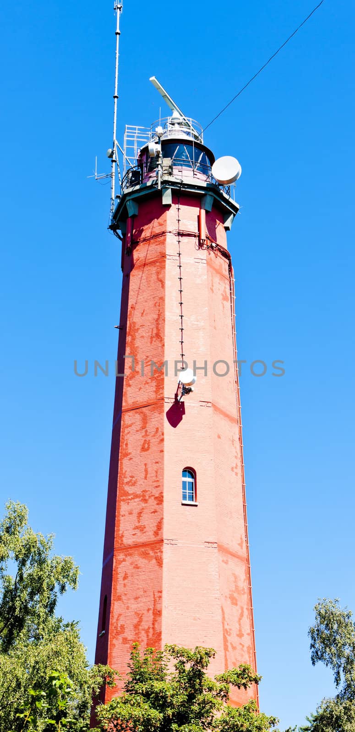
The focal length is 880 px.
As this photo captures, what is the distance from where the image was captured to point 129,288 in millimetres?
32844

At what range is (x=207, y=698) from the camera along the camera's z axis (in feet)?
73.0

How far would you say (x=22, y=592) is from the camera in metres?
35.3

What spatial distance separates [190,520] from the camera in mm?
27938

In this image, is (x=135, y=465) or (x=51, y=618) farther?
(x=51, y=618)

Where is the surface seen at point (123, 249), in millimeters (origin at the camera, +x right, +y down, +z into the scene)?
(-2129, -4630, 34906)

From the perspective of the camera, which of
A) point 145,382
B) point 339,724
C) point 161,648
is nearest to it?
point 161,648

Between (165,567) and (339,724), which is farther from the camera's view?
(339,724)

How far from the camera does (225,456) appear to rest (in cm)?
3014

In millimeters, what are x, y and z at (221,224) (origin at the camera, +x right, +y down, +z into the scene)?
(1719, -5583, 34719)

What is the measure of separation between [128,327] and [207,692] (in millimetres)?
13821

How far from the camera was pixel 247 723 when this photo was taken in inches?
873

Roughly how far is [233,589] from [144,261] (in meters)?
12.4

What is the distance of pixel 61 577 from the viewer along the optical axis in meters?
35.8

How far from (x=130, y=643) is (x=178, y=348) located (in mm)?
9983

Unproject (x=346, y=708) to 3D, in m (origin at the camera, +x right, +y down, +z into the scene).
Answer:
(6.99, 14.20, 36.34)

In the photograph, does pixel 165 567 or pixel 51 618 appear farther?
pixel 51 618

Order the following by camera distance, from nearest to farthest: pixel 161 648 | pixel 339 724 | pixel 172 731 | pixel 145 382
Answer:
pixel 172 731 < pixel 161 648 < pixel 145 382 < pixel 339 724

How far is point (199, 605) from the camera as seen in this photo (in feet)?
87.4

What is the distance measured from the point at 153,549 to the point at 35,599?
10.4m

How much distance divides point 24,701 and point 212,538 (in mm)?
9000

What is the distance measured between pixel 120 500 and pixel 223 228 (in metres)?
12.1

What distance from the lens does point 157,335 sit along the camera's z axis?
31.0 m
